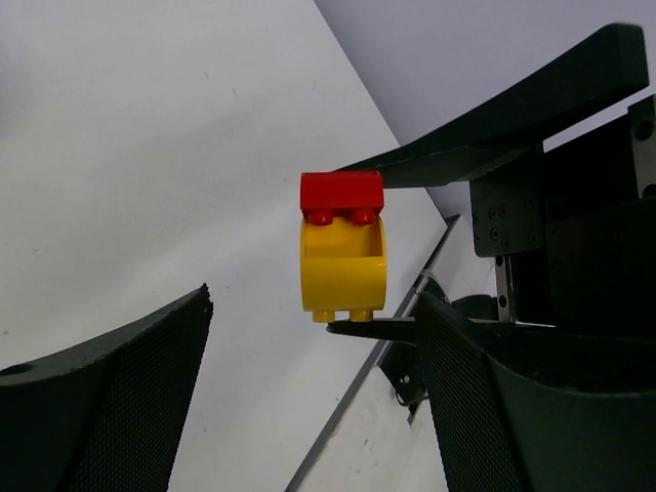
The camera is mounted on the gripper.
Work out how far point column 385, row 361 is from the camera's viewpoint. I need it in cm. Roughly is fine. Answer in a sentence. Relative to the camera, point column 385, row 361 sits at a depth of 54 cm.
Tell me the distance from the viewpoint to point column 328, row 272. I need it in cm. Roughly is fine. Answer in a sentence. The distance between the lens and point column 328, row 272 is 15 cm.
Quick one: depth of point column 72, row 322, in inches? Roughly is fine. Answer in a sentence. Along the camera's viewing axis, point column 72, row 322 is 13 in out.
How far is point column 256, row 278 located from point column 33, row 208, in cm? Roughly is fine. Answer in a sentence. Point column 256, row 278 and point column 33, row 208 sit about 21 cm from each other.
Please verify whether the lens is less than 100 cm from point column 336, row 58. Yes
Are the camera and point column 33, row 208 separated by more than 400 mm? No
